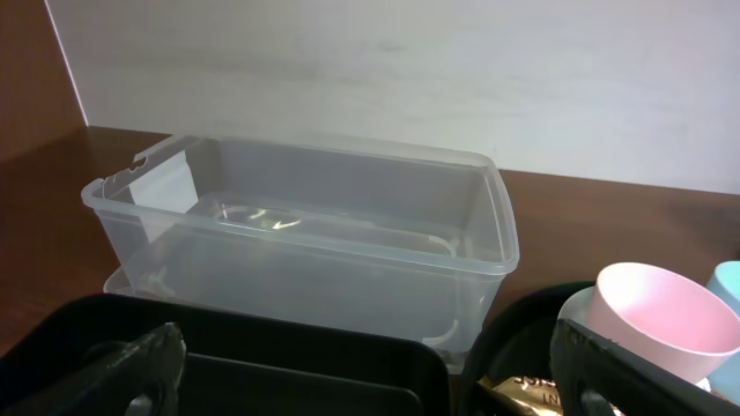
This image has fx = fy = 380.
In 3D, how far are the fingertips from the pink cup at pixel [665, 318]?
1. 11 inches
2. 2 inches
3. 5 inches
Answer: 1
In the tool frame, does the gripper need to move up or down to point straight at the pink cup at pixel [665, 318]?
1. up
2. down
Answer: 2
